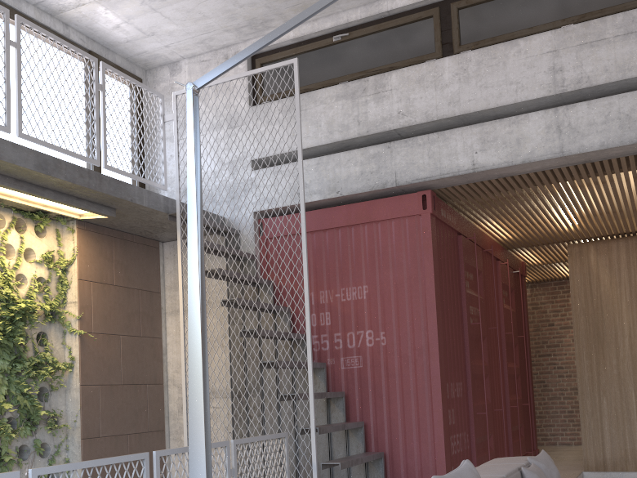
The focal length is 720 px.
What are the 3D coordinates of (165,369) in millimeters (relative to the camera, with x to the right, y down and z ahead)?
(-1686, 1436, 7785)

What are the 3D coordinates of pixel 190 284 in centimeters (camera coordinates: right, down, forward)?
(-56, 20, 314)

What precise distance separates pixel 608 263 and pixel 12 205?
7.36 metres

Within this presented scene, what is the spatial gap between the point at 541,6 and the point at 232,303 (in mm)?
3862

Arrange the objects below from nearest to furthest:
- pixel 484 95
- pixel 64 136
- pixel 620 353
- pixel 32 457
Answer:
pixel 32 457, pixel 484 95, pixel 64 136, pixel 620 353

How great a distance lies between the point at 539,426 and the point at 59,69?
34.3 feet

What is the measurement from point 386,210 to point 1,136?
11.7ft

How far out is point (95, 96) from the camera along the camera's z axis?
6276 mm

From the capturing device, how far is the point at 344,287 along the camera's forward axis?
7159 mm

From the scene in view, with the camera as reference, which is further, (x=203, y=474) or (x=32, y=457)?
(x=32, y=457)

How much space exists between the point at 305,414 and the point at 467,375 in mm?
1810

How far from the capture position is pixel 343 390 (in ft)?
22.9

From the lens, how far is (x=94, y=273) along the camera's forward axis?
704cm

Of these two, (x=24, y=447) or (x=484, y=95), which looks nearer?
(x=24, y=447)

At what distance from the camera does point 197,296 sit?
3.12 meters

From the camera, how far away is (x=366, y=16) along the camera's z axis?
743 centimetres

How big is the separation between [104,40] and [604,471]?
8.03 metres

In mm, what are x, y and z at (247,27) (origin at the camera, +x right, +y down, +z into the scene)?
(-736, -2158, 7782)

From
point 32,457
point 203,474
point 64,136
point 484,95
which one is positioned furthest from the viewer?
point 64,136

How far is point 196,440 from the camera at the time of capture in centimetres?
299

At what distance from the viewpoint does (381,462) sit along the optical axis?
6542 millimetres

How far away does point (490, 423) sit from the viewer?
8.00 m
